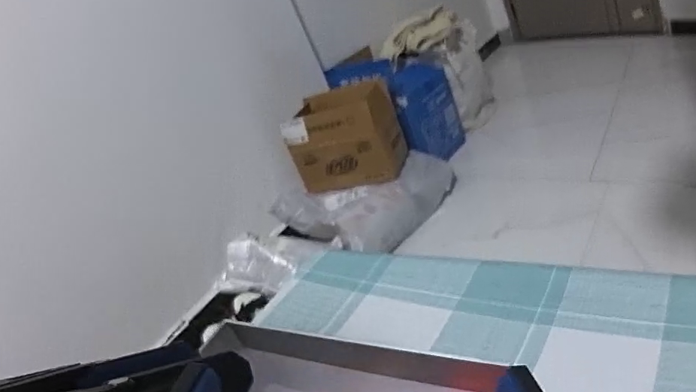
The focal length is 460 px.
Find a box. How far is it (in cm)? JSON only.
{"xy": [344, 141], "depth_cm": 113.0}
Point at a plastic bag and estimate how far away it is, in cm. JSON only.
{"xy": [377, 216], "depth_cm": 109.8}
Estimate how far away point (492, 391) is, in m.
0.198
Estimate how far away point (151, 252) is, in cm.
100.4
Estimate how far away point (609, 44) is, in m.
1.851
